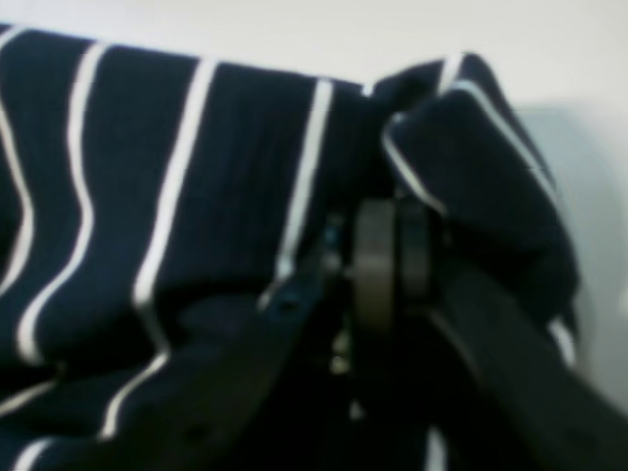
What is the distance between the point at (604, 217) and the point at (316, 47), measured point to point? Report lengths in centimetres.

Around 11.5 centimetres, point to point.

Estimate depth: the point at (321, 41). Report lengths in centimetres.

Roughly 17.6 centimetres from the viewpoint.

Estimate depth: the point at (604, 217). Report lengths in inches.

The camera is 4.2 inches from the point at (604, 217).

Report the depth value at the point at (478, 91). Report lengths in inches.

Estimated at 4.2 inches.

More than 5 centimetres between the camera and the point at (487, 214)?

yep

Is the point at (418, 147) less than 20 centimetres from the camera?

yep

